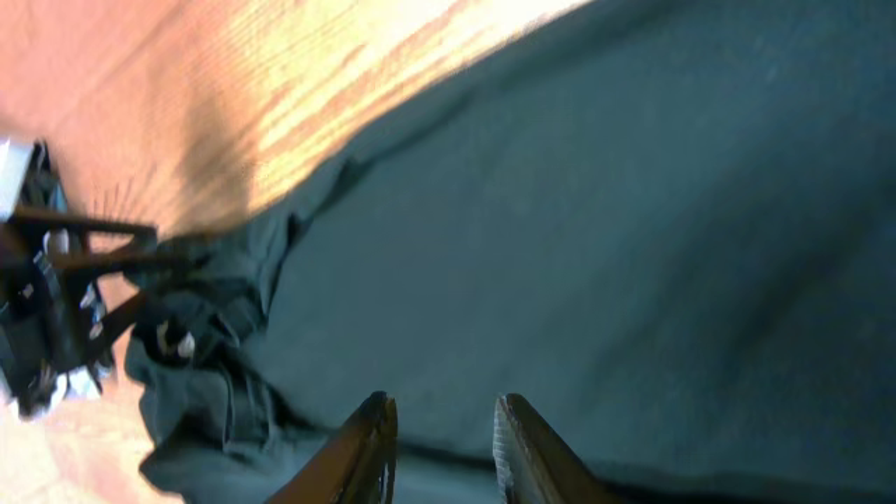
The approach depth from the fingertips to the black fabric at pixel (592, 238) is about 10.7 cm.
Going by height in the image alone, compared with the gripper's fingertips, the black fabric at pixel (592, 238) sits higher.
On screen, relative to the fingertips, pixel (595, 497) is lower.
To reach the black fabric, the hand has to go right.
